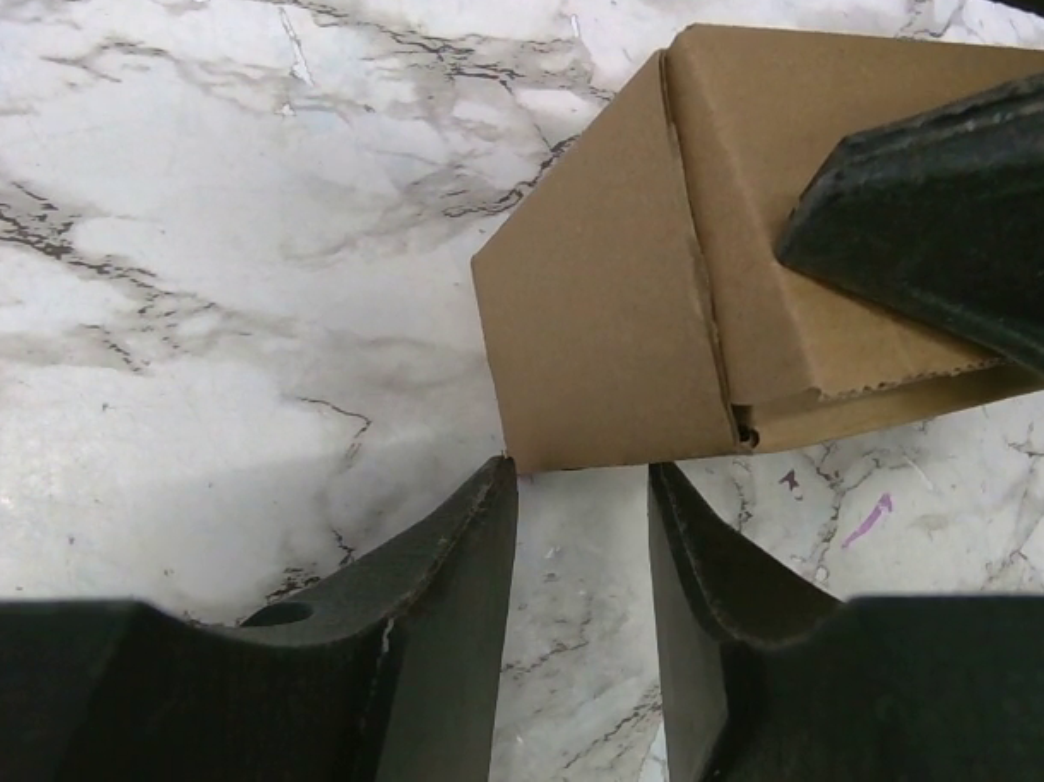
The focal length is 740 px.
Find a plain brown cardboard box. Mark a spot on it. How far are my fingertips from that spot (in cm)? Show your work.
Where the fingertips would meet: pixel (580, 474), depth ≈ 14.9 cm
Plain brown cardboard box: pixel (676, 353), depth ≈ 10.5 cm
Forward = object depth - fingertip depth = 10.5 - 14.9 = -4.4 cm
Right of the fingertips ≈ 1.6 cm
Down from the fingertips ≈ -2.3 cm
Straight-line distance = sqrt(forward^2 + right^2 + down^2) = sqrt((-4.4)^2 + 1.6^2 + (-2.3)^2) = 5.2 cm
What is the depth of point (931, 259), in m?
0.08
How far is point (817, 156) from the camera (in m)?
0.09
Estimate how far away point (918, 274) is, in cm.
8.0
